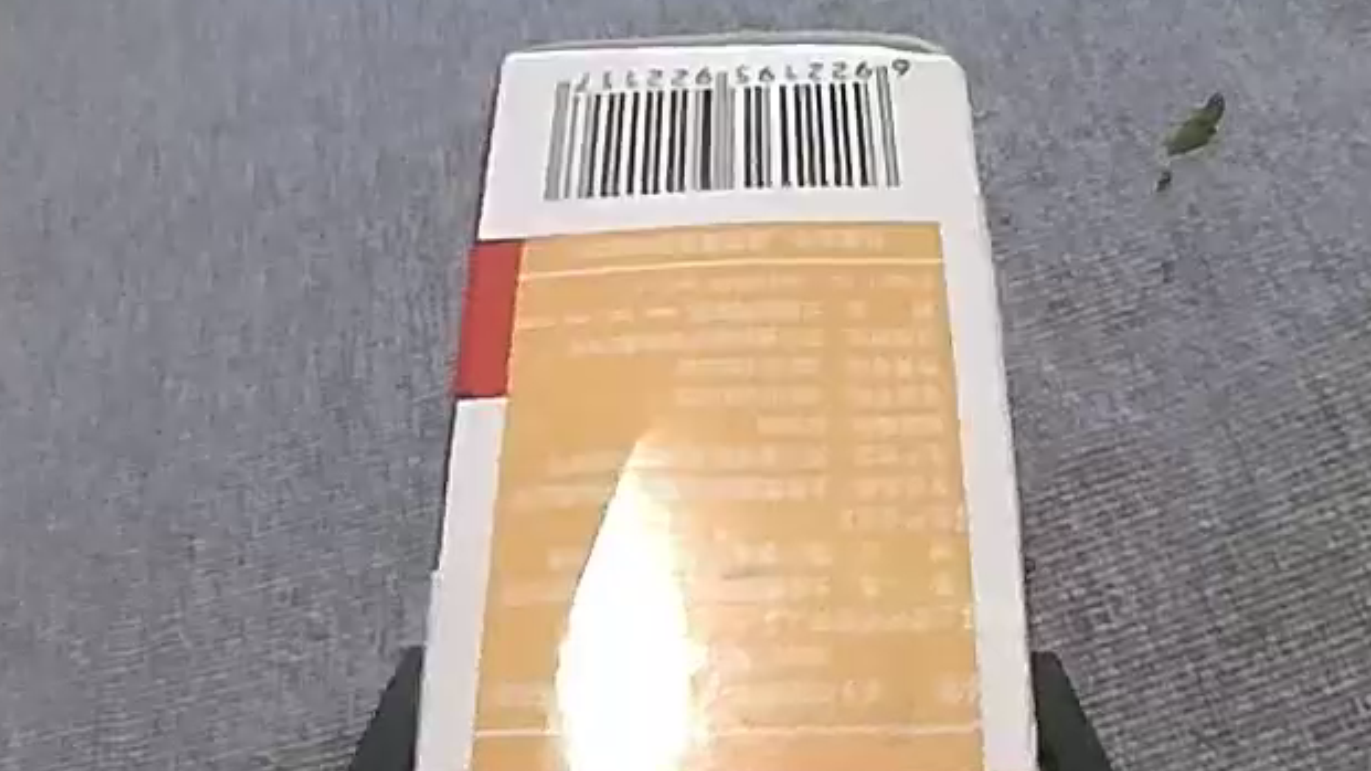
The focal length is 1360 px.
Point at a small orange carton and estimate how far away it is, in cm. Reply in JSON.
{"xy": [720, 657], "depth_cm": 9.3}
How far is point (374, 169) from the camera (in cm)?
21.9
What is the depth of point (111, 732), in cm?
17.4
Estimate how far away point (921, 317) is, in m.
0.11
